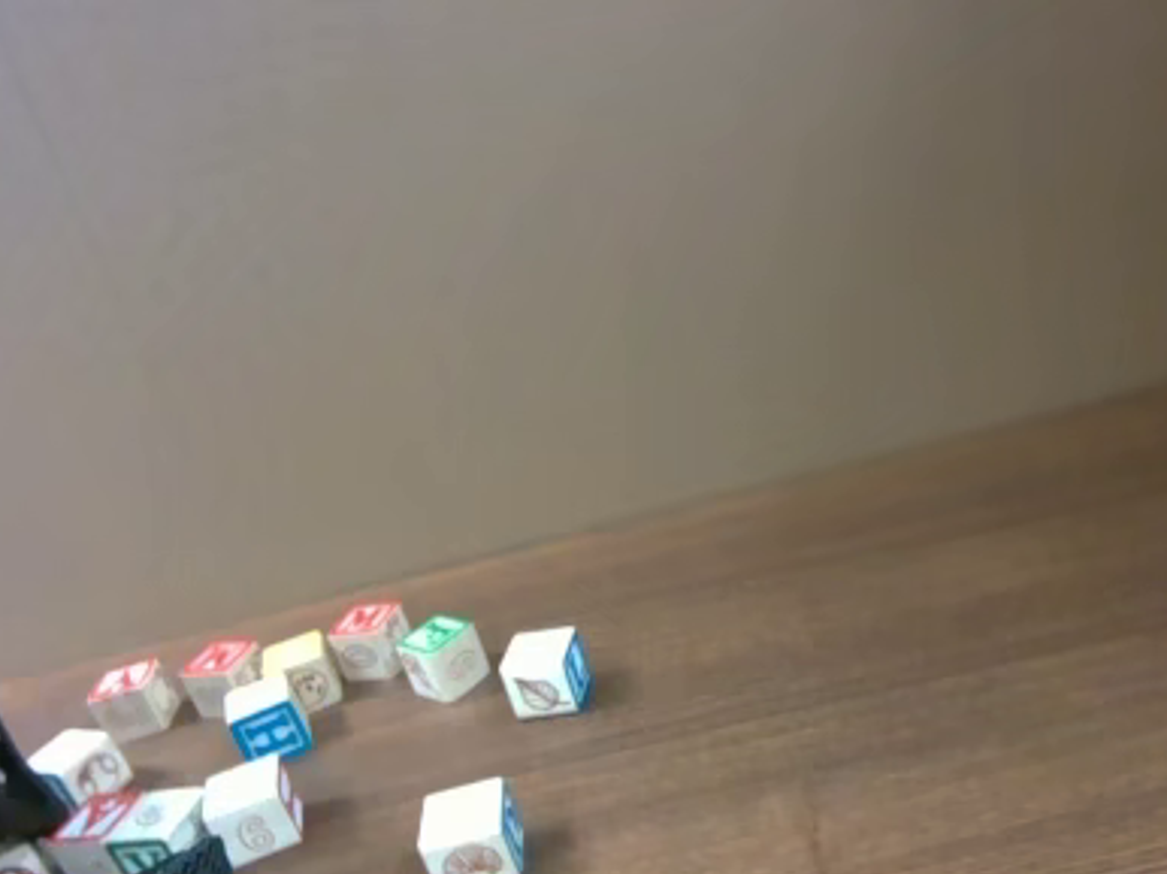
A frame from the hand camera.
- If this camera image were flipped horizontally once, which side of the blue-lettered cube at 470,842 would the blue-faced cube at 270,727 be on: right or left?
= right
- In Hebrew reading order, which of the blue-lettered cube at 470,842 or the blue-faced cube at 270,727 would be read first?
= the blue-lettered cube
